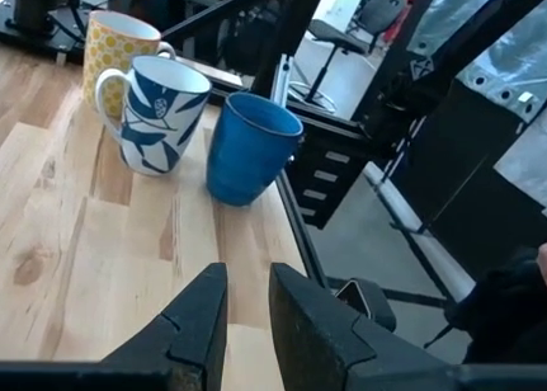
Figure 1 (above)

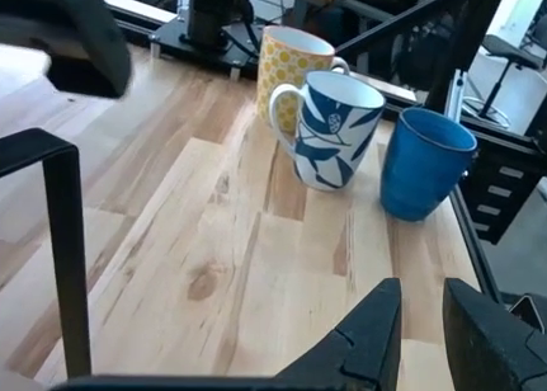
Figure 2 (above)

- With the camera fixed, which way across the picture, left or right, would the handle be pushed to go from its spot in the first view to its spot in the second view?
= right
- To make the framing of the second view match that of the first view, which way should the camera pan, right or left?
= right
